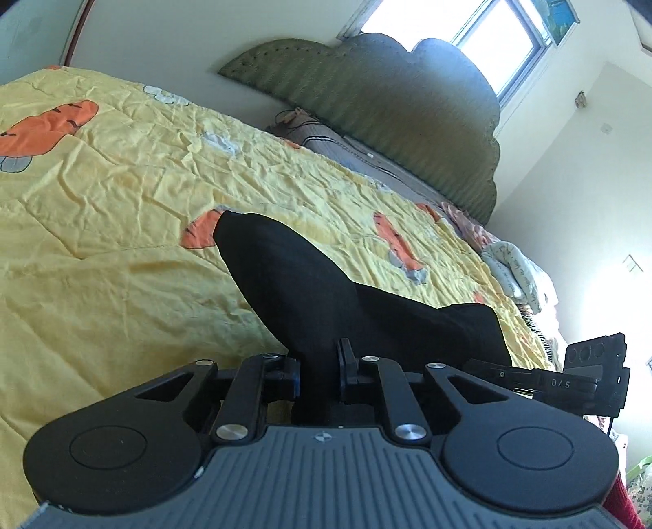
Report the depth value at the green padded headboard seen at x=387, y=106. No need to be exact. roughly 1.3 m
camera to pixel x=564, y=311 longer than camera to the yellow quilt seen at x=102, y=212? yes
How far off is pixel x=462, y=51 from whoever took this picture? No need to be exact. roughly 1.2 m
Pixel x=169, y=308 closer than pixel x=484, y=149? yes
